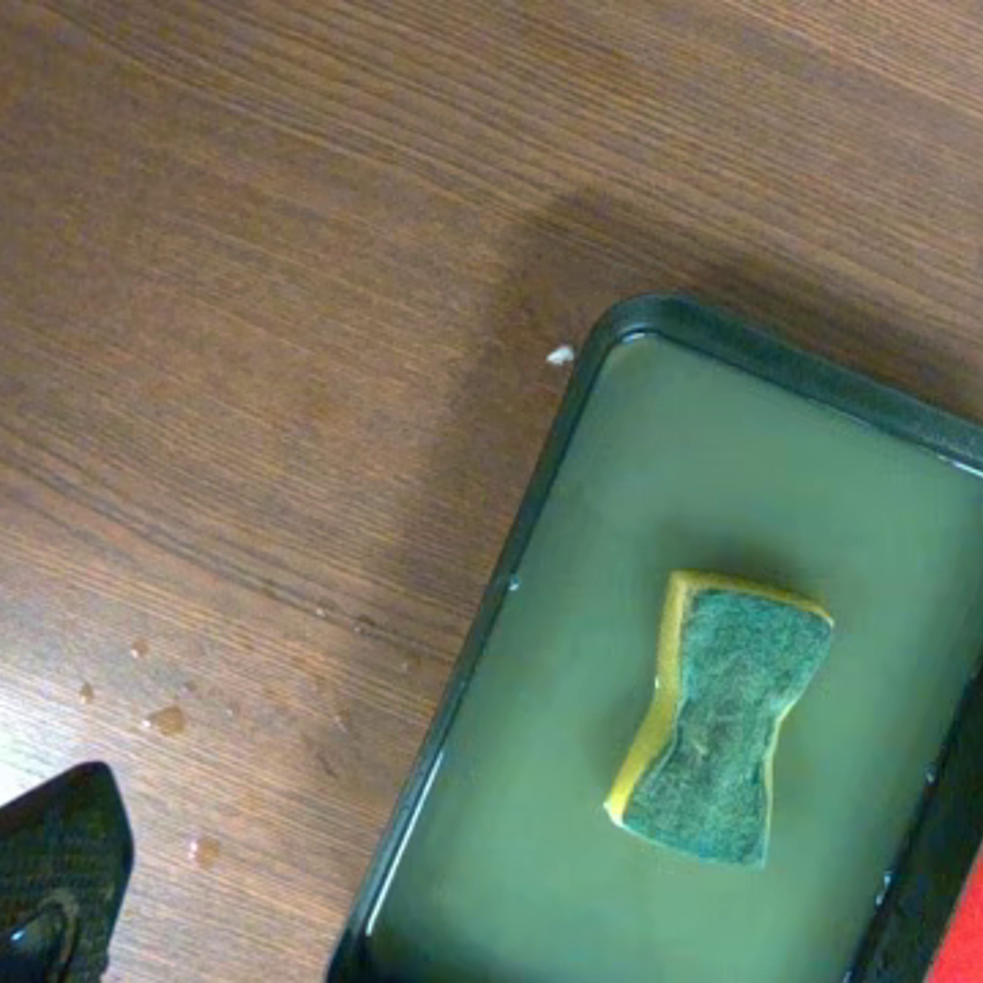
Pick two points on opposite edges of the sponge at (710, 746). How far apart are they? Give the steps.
Real span ≈ 9.5 cm
Edge pixels: (681, 852), (757, 584)
Span in the image = √((757 − 681)² + (852 − 584)²) = 279 px
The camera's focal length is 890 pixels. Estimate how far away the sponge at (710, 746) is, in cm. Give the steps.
Depth = focal length × real span / span in the image = 890 × 9.5 / 279 = 30.3 cm
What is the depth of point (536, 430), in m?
0.330
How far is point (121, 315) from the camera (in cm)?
32.5
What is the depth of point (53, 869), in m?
0.081
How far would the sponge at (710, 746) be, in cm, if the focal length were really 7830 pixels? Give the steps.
Depth = focal length × real span / span in the image = 7830 × 9.5 / 279 = 266.6 cm
